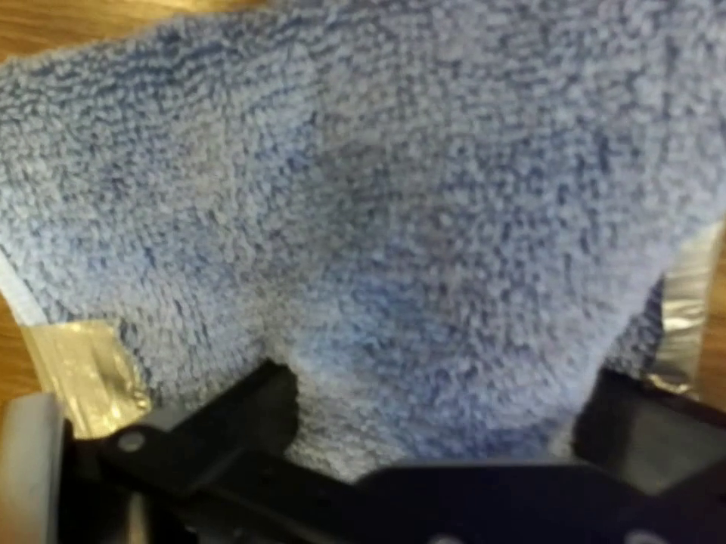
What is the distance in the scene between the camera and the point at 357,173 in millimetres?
116

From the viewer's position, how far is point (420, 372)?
12.5 centimetres

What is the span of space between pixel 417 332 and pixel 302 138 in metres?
0.048

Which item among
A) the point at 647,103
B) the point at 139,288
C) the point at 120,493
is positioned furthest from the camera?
the point at 139,288

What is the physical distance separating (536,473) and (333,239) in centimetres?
6.0

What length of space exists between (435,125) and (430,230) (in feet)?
0.069

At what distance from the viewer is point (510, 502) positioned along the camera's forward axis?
0.089 metres

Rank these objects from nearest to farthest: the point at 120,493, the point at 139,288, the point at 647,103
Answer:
the point at 120,493 → the point at 647,103 → the point at 139,288

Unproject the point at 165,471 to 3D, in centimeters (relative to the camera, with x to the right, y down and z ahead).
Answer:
(-3.3, 3.3, 8.9)

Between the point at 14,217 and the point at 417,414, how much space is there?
0.104 metres

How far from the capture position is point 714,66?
0.104 m

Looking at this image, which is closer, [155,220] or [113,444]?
[113,444]

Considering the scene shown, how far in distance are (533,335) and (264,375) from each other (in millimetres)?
59

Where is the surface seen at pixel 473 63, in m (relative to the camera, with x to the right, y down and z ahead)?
(0.021, -0.040, 0.107)

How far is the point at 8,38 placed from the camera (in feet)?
0.421

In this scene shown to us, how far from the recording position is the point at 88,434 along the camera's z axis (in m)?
0.136

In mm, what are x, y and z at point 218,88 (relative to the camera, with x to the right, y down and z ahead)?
(-30, -38, 114)

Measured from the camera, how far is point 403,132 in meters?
0.112

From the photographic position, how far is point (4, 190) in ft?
0.401

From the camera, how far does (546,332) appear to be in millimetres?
122

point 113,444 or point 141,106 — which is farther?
point 141,106

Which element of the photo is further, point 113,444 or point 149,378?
point 149,378

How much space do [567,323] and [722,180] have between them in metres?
0.039
